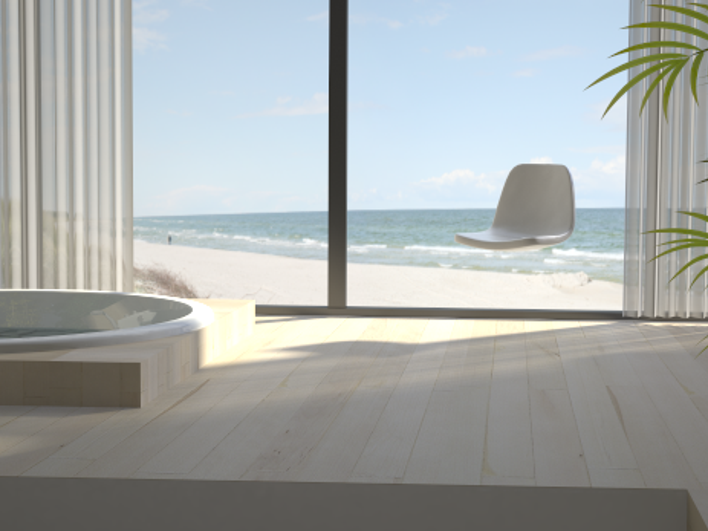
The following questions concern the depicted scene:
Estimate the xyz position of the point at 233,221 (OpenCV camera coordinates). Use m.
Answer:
(-1.40, -0.52, 15.98)

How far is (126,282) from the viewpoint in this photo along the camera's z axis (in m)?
5.92

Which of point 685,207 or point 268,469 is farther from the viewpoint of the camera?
point 685,207

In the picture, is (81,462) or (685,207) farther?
(685,207)

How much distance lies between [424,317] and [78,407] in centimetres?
233

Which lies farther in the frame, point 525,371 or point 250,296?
point 250,296

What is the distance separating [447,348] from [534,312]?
0.97 m

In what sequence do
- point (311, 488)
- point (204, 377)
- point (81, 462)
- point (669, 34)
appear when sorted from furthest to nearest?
point (669, 34)
point (204, 377)
point (81, 462)
point (311, 488)

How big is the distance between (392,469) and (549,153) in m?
13.1

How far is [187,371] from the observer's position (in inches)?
169

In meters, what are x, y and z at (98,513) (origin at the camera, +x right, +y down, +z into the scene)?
(-0.54, 0.53, 2.96)

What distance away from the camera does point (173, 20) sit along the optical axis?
51.4ft

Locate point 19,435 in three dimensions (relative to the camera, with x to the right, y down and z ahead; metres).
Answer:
(-0.82, 0.42, 3.41)

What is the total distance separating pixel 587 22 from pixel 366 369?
11981mm

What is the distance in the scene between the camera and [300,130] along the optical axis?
1600cm

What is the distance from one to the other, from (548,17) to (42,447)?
1326cm

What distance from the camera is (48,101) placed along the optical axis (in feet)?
19.3

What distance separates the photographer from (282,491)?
2910 mm

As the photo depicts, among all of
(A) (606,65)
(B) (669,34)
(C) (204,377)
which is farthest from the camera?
(A) (606,65)

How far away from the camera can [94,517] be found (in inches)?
117

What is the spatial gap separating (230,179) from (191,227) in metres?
0.70

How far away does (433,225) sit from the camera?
634 inches

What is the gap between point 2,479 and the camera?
9.77 feet
